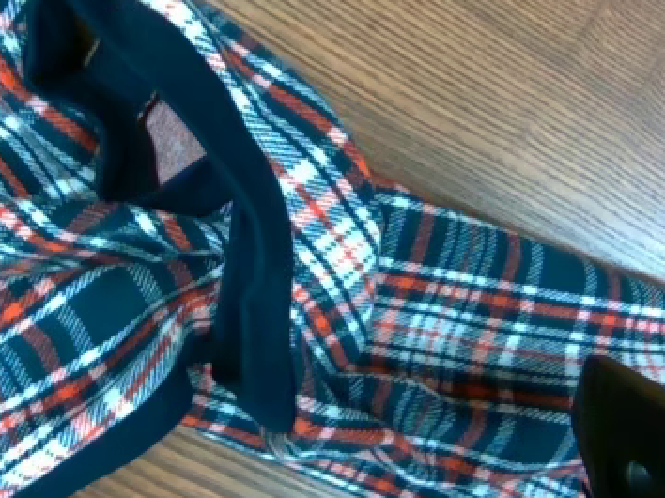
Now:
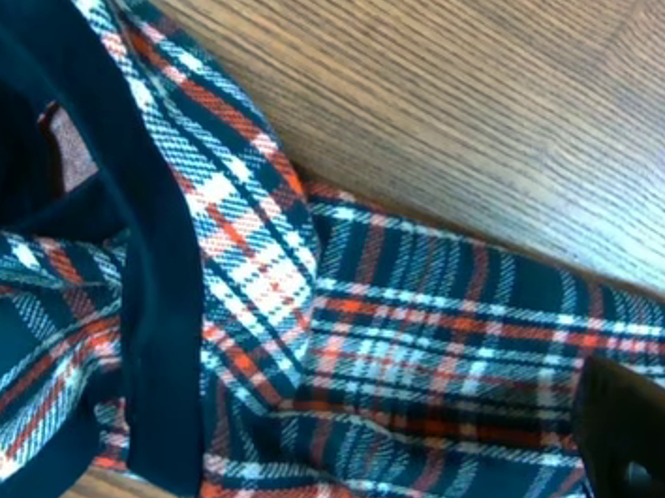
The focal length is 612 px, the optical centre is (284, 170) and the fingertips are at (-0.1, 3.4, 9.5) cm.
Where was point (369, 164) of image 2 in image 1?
[374, 140]
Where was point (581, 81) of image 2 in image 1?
[557, 69]
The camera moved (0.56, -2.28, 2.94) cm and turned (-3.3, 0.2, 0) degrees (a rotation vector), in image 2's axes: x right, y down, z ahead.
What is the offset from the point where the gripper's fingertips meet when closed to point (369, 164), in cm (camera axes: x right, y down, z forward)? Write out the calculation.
Match in image 1: (374, 140)
Lens distortion: small
With the camera's turn undone = (374, 140) rotated by (3.3, -0.2, 0) degrees = (372, 105)
Disparity in y = 105 − 164 = -59 px
Pixels from centre = 105 − 170 = -65 px
Depth = (focal length × move down − pixels from centre × move ahead) / disparity = (612 × (-2.28) − (-65) × 2.94) / (-59) = (-1395.36 − (-191.1)) / (-59) = -1204.26 / (-59) = 20.4 cm
Right of the camera = (x − centre x) × depth / focal length = (369 − 284) × 20.4 / 612 = 2.8 cm
Down from the camera = (y − centre y) × depth / focal length = (164 − 170) × 20.4 / 612 = -0.2 cm
Offset = (right, down, depth) − fingertips = (2.8, -0.2, 20.4) − (-0.1, 3.4, 9.5) = (2.9, -3.6, 10.9) cm
If I closed now, would that point be between the fingertips? no
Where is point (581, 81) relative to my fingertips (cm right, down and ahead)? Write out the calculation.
Match in image 1: (557, 69)
Lens distortion: small
With the camera's turn undone = (557, 69) rotated by (3.3, -0.2, 0) degrees = (558, 33)
Disparity in y = 33 − 81 = -48 px
Pixels from centre = 33 − 170 = -137 px
Depth = (focal length × move down − pixels from centre × move ahead) / disparity = (612 × (-2.28) − (-137) × 2.94) / (-48) = (-1395.36 − (-402.78)) / (-48) = -992.58 / (-48) = 20.7 cm
Right of the camera = (x − centre x) × depth / focal length = (581 − 284) × 20.7 / 612 = 10.0 cm
Down from the camera = (y − centre y) × depth / focal length = (81 − 170) × 20.7 / 612 = -3.0 cm
Offset = (right, down, depth) − fingertips = (10.0, -3.0, 20.7) − (-0.1, 3.4, 9.5) = (10.1, -6.4, 11.2) cm
If I closed now, would that point be between the fingertips? no
